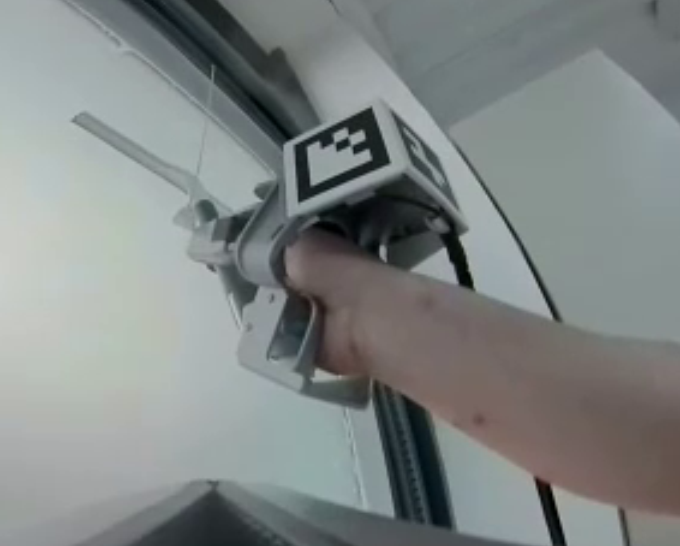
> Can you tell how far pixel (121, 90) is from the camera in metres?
about 0.395 metres
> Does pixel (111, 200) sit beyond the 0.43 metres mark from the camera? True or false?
false
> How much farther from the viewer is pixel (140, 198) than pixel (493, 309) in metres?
about 0.160 metres
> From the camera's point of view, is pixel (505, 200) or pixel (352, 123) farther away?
pixel (505, 200)
